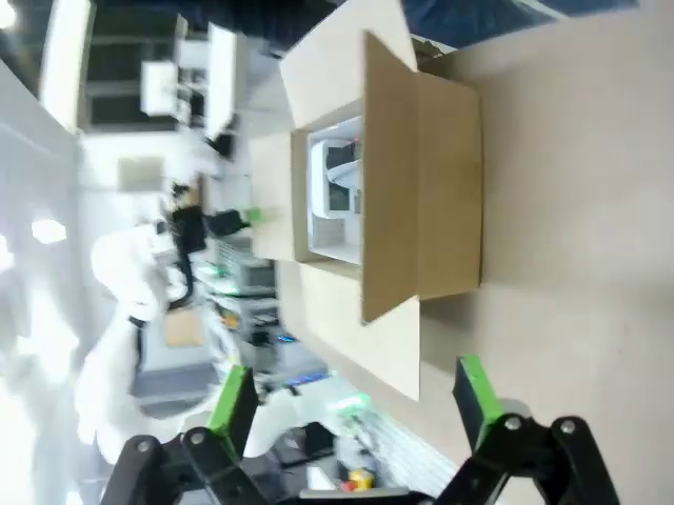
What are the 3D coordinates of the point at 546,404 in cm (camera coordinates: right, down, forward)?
(23.4, 16.3, 36.4)

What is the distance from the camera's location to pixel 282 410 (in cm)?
91.6

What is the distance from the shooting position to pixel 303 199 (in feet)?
2.272

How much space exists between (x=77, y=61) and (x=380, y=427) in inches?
224.32

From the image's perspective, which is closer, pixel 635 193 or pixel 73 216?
pixel 635 193

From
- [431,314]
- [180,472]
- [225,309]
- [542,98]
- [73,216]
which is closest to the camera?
[180,472]

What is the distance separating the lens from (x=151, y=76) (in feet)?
12.470

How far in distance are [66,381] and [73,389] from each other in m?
0.205

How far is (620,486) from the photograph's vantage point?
0.265 meters

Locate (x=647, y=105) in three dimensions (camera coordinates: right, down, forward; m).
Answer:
(0.272, -0.136, 0.235)

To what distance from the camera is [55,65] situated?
12.180ft

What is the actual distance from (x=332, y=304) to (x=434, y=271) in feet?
0.767

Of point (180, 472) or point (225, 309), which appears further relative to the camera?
point (225, 309)

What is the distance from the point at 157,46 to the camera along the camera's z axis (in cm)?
455.7

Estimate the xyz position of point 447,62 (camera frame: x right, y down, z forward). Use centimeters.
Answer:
(14.6, -26.4, 44.7)

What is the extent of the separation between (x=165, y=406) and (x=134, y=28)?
18.214 feet

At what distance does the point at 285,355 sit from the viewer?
2.535 meters

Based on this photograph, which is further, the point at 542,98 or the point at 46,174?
the point at 46,174

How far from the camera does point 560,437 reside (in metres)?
0.091

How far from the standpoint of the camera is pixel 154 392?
4949 mm

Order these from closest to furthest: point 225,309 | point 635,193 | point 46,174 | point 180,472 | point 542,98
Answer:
point 180,472, point 635,193, point 542,98, point 225,309, point 46,174

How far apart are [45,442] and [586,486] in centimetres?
361.2

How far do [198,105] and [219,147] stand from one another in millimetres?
656
